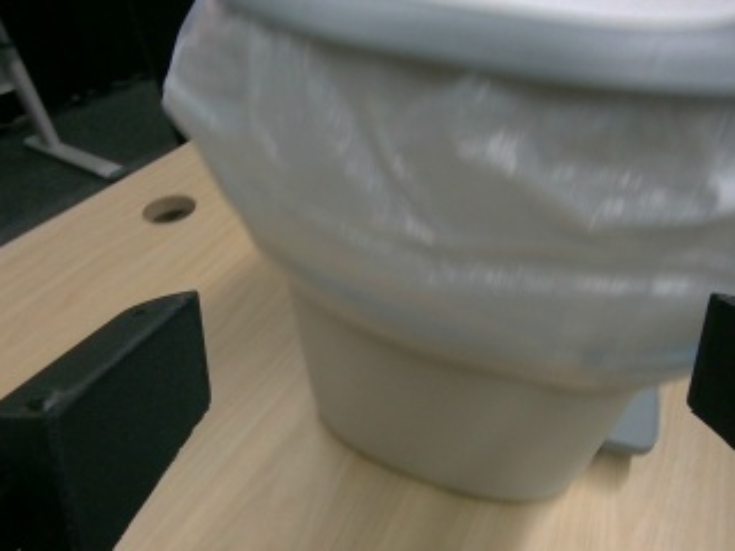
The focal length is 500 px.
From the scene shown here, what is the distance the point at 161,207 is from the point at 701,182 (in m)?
0.49

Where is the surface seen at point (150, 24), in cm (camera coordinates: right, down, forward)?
(-58.5, -68.1, 138.8)

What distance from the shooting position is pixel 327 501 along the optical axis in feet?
0.92

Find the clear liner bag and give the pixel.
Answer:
[515,230]

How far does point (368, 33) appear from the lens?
124mm

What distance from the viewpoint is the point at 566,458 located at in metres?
0.24

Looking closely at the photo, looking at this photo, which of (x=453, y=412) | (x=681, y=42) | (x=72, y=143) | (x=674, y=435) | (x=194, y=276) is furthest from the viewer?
(x=72, y=143)

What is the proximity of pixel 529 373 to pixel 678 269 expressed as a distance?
5.6 centimetres

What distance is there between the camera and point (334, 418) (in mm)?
295

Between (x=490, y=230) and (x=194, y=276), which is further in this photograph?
(x=194, y=276)

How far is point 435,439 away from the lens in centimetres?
24.6

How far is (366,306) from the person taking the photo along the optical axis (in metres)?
0.17

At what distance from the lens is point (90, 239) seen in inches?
18.48

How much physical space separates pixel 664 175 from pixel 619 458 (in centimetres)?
23.4

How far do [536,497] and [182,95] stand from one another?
0.856 ft

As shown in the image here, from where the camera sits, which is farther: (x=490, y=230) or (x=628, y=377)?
(x=628, y=377)

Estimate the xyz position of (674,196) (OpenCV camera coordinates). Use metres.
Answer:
(0.077, -0.020, 0.120)

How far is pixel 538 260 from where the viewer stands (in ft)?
0.45
